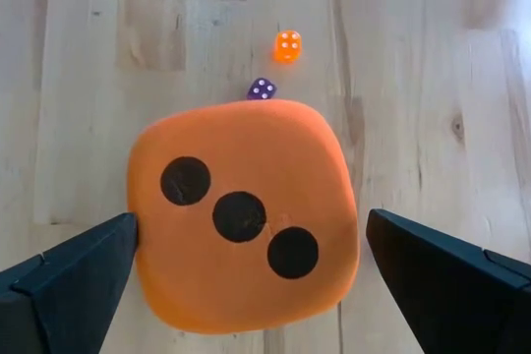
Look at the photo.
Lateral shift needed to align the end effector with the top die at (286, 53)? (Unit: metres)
0.023 meters to the right.
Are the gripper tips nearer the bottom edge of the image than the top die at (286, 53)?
Yes.
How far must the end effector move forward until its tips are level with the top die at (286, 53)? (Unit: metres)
0.110 meters.
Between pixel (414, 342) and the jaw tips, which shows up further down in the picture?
Pixel (414, 342).
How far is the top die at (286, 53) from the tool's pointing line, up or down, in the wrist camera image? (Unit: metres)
0.056 meters up.
